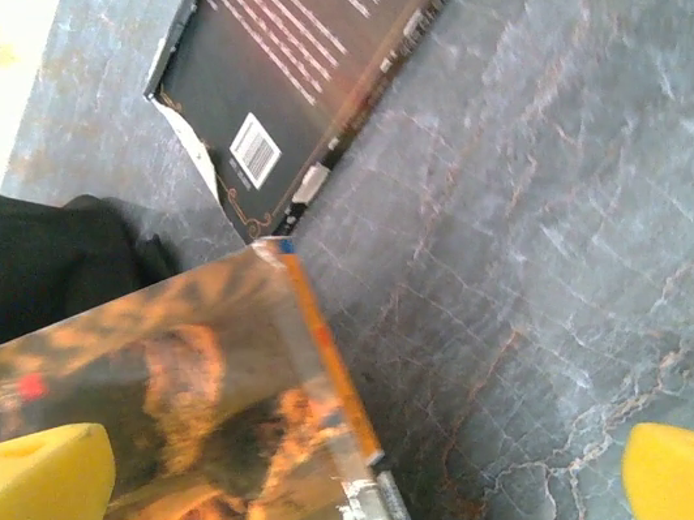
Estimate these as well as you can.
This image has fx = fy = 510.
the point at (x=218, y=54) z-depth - 10.2 in.
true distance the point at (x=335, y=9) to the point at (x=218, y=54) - 3.1 in.
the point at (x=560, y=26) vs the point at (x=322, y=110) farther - The point at (x=322, y=110).
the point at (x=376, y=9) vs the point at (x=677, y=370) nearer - The point at (x=677, y=370).
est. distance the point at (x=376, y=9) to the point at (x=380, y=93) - 1.2 in.
